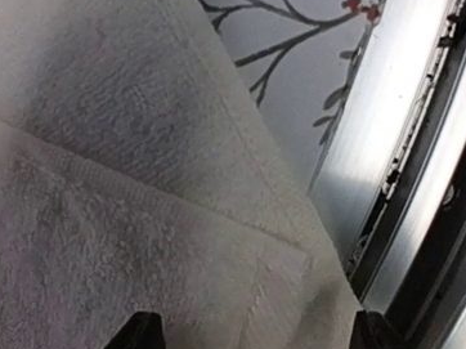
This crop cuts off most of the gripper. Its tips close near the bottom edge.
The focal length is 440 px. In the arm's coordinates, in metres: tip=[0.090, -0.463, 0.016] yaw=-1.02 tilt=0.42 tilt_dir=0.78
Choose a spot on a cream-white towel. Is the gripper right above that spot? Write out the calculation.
Cream-white towel: at (67, 168)
Going straight down, the gripper lands at: (260, 318)
Gap right in the picture ≈ -0.050 m
Gap up in the picture ≈ 0.037 m
Picture right, in the arm's axes = (cos(yaw), sin(yaw)) = (cos(-1.02), sin(-1.02)) = (0.523, -0.852)
Picture up, in the arm's axes = (-sin(yaw), cos(yaw)) = (0.852, 0.523)
Move = gap right × picture right + gap up × picture up = -0.050 × (0.523, -0.852) + 0.037 × (0.852, 0.523) = (0.005, 0.062) m
New position = tip + move = (0.090, -0.463) + (0.005, 0.062) = (0.095, -0.401) m
Length of the move = √(0.005² + 0.062²) = 0.062 m
Lined up (within 0.02 m)? 0.062 ≥ 0.02, so no
